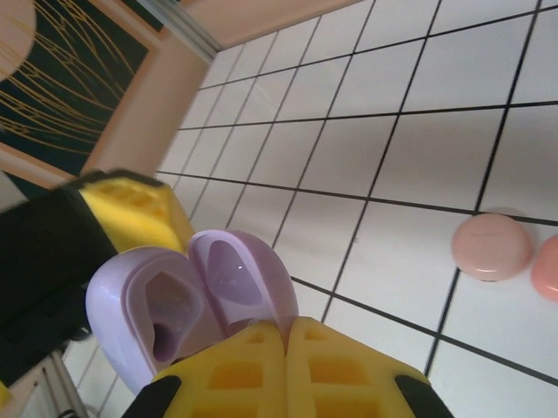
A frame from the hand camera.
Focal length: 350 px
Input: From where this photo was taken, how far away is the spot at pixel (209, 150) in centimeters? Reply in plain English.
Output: The depth of the spot at pixel (209, 150) is 60.1 centimetres.
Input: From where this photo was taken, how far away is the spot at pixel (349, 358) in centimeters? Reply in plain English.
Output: The depth of the spot at pixel (349, 358) is 7.0 centimetres.
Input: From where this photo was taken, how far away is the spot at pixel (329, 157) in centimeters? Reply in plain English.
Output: The depth of the spot at pixel (329, 157) is 40.3 centimetres.
